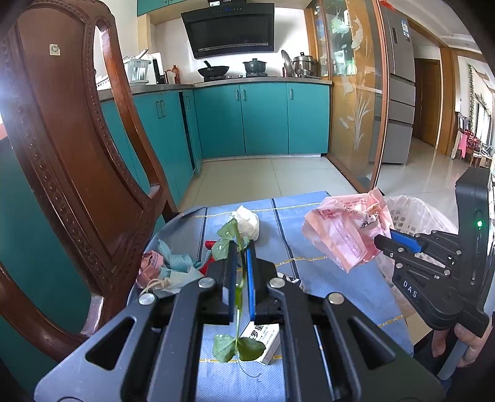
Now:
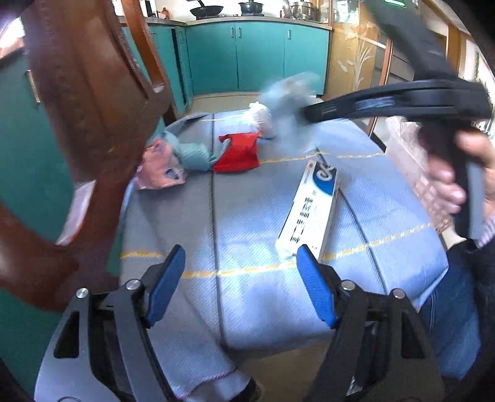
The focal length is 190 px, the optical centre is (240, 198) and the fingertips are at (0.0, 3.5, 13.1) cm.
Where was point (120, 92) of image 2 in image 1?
[117, 212]
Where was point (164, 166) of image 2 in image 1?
[157, 274]
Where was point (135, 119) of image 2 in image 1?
[133, 234]
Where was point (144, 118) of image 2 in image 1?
[140, 230]
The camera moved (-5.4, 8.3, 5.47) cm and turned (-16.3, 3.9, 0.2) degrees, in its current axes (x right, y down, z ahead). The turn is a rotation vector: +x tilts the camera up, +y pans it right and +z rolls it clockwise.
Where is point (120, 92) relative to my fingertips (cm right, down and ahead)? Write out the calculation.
In image 1: (117, 212)
Lens distortion: too large to triangulate
Depth ~ 16.7 cm
Right of the camera ~ -14.2 cm
Down from the camera ~ -12.7 cm
From the fingertips = (right, down, depth) - fingertips = (-14.2, -12.7, 16.7) - (0.0, 3.5, 13.1) = (-14.2, -16.2, 3.6) cm
Between the fingers? no
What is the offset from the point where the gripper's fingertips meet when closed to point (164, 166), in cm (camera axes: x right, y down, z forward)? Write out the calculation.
In image 1: (157, 274)
Lens distortion: too large to triangulate
Depth ~ 22.0 cm
Right of the camera ~ -9.3 cm
Down from the camera ~ -4.0 cm
From the fingertips = (right, down, depth) - fingertips = (-9.3, -4.0, 22.0) - (0.0, 3.5, 13.1) = (-9.3, -7.5, 8.9) cm
Between the fingers? no
